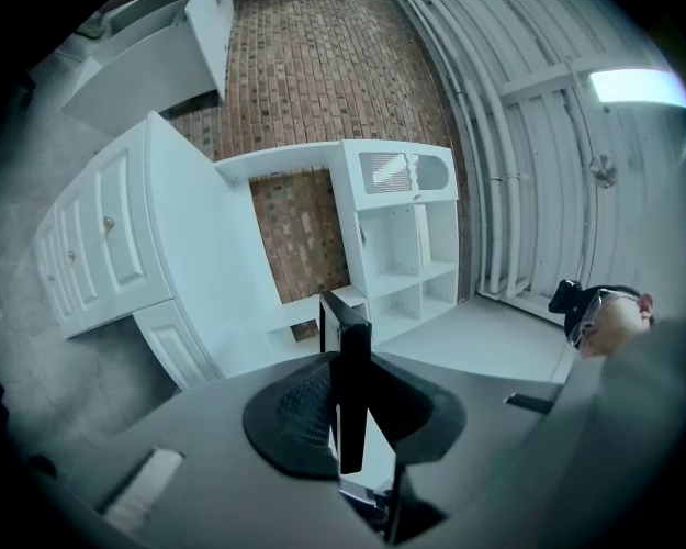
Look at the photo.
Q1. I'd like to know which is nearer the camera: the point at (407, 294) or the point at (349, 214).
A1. the point at (349, 214)

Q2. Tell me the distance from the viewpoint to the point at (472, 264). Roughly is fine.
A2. ~144 cm

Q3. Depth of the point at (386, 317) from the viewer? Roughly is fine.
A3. ~106 cm

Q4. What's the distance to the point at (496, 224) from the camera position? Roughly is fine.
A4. ~103 cm

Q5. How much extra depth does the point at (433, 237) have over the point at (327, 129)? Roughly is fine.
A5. ~21 cm

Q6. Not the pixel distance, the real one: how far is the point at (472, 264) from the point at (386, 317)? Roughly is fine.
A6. ~117 cm

